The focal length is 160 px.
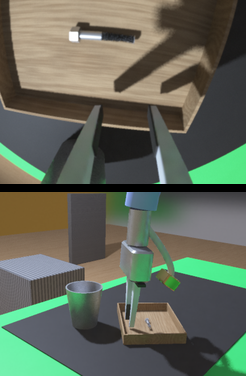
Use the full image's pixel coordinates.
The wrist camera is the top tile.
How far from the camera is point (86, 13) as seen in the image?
90 millimetres

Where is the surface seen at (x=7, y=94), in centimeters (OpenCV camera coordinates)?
(-10.4, 0.1, 11.3)

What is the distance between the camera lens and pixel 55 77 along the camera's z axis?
0.381ft

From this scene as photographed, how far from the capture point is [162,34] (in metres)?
0.096

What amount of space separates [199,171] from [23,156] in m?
0.284

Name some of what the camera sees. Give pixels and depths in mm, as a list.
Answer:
- tray [102,69]: 112 mm
- cup [53,174]: 119 mm
- bolt [97,36]: 91 mm

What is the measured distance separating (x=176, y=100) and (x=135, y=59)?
0.050 metres

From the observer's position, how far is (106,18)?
0.091 meters

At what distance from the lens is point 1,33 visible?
0.092 metres

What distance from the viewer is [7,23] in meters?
0.090

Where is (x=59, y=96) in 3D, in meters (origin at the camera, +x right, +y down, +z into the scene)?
(-0.054, 0.004, 0.126)

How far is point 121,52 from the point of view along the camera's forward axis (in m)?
0.104

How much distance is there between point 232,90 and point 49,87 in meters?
0.164

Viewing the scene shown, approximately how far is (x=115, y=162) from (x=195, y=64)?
151mm

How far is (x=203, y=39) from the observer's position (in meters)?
0.095
